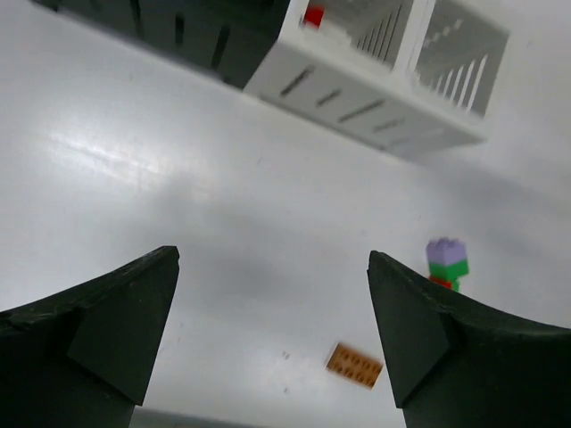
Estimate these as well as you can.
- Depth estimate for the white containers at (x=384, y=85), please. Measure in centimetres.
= 25.0
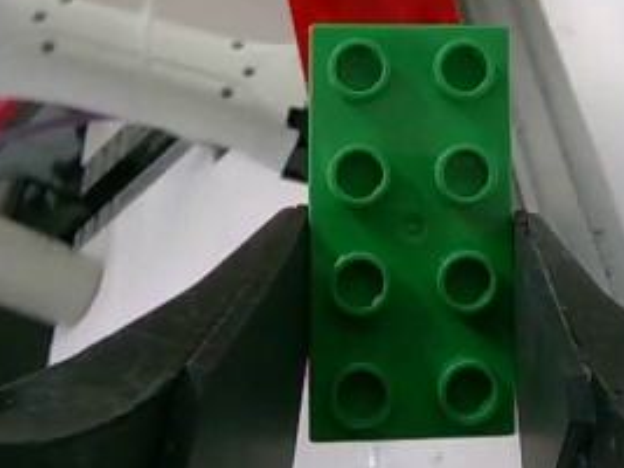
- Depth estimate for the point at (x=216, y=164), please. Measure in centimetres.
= 96.0
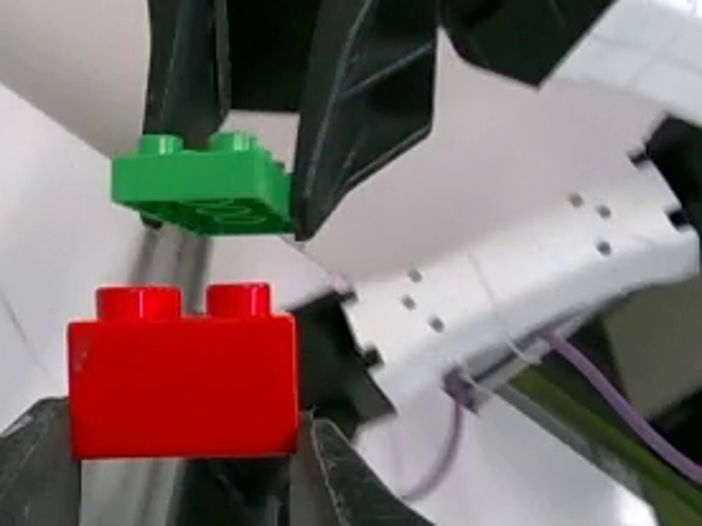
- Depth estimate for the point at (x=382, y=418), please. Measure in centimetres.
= 60.1
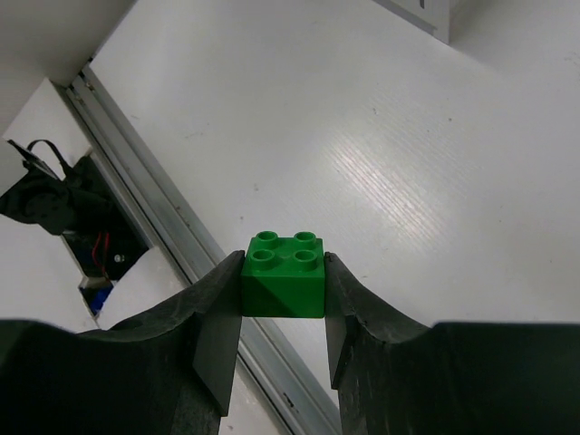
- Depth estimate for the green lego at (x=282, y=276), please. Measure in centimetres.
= 12.4
